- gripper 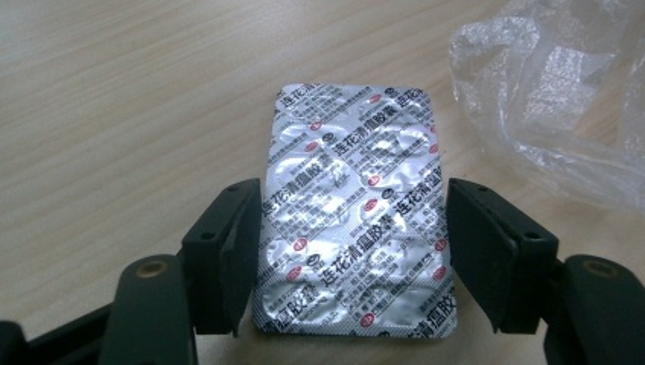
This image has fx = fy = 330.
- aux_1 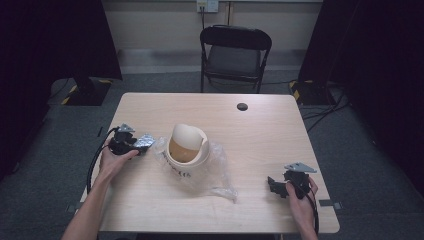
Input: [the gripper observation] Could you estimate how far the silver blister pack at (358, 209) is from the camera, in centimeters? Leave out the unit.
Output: 9.0
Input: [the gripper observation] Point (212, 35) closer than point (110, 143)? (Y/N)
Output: N.
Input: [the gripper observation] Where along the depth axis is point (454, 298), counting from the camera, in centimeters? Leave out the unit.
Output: 8.2
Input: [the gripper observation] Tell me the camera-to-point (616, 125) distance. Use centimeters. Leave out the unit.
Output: 12.3
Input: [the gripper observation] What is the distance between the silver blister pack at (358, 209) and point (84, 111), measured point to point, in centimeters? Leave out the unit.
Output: 11.5
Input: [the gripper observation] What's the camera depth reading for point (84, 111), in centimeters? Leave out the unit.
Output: 12.8
